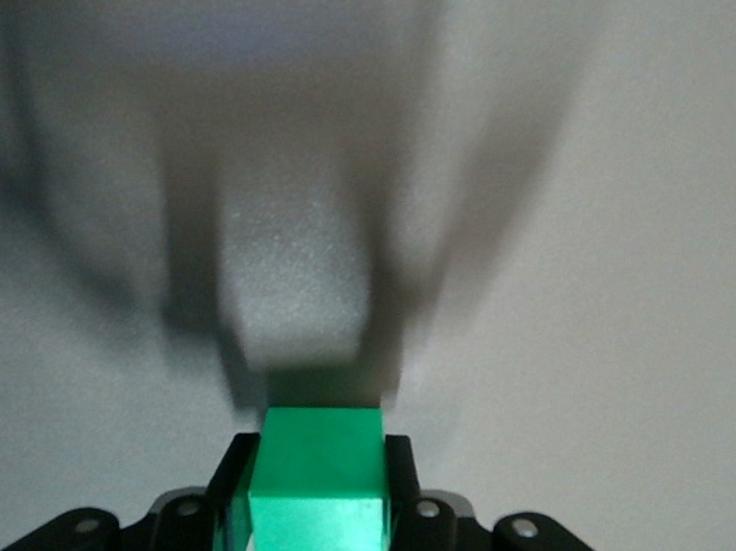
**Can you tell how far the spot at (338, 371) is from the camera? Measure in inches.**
Roughly 6.1in from the viewpoint.

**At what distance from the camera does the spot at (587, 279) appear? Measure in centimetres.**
I'd estimate 14.4cm.

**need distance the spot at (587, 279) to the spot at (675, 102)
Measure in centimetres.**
About 4.7cm apart.

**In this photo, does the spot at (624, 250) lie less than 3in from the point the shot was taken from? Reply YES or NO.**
NO

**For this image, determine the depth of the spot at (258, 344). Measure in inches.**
It's roughly 5.8in from the lens.

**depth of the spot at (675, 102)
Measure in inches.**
4.6in, roughly.

